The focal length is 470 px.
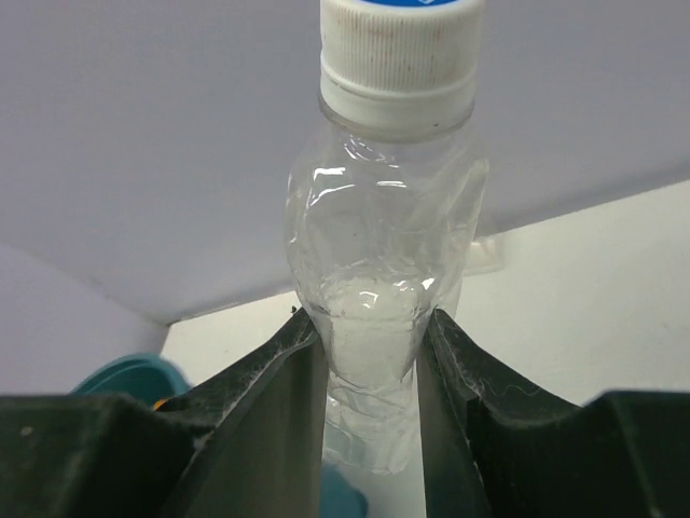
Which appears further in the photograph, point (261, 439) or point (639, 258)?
point (639, 258)

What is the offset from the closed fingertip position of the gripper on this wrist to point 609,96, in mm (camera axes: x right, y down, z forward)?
(249, -176, 284)

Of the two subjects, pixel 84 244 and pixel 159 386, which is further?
pixel 84 244

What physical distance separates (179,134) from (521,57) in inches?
15.05

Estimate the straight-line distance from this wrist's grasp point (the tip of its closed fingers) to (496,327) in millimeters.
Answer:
419

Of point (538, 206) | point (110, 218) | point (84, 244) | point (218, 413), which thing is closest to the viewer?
point (218, 413)

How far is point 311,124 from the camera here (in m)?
0.52

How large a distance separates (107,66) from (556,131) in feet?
1.54

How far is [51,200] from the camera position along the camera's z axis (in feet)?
2.27

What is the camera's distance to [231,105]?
51.2 centimetres

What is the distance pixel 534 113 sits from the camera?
1.511 feet

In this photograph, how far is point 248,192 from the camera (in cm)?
62.2

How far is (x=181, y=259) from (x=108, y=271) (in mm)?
156

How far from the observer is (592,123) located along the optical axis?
45.8cm

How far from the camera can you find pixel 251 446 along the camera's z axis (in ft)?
0.21

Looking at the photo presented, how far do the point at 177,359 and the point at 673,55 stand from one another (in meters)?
0.85

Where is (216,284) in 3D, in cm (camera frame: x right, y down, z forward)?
(-21.9, 4.4, 82.5)

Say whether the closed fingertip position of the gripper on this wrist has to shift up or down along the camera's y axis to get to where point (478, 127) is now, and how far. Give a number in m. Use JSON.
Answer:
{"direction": "up", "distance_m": 0.157}

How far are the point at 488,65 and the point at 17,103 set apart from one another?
519 millimetres

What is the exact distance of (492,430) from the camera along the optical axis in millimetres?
59

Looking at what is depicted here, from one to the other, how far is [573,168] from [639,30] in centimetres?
16.0

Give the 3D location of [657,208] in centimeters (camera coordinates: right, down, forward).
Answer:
(34.7, -5.6, 49.0)

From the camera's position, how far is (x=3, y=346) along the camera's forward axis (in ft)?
2.48

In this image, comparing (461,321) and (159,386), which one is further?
(461,321)

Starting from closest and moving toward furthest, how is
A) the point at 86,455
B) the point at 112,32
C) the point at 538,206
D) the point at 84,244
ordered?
the point at 86,455, the point at 112,32, the point at 538,206, the point at 84,244

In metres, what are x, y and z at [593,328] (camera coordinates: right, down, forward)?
(0.256, 0.072, 0.461)

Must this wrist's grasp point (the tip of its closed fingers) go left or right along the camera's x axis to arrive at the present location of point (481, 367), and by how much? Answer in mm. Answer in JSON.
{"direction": "right", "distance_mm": 18}
